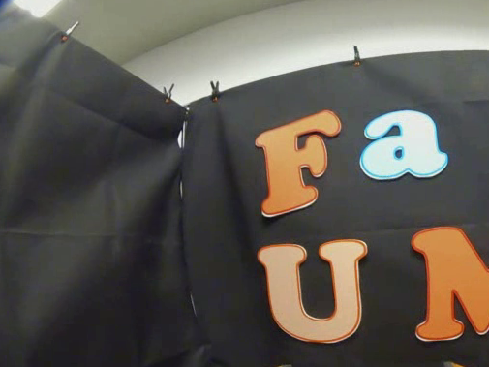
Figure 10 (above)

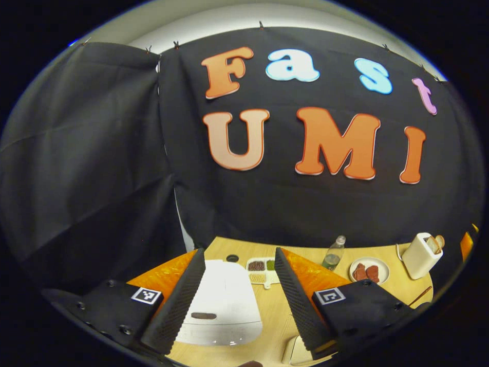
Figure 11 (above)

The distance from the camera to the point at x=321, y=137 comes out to 22.9 inches.
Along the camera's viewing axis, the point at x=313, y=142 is 23.7 inches out.
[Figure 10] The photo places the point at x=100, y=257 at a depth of 31.4 inches.
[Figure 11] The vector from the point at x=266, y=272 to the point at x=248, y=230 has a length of 13.3 inches.
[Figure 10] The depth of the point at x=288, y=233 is 35.7 inches.
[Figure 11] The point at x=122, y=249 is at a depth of 23.6 inches.
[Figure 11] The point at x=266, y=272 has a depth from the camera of 21.2 inches.
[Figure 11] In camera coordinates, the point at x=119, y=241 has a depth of 23.2 inches.
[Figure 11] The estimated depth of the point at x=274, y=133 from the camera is 26.1 inches.
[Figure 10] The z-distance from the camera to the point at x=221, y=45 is 68.9 inches.
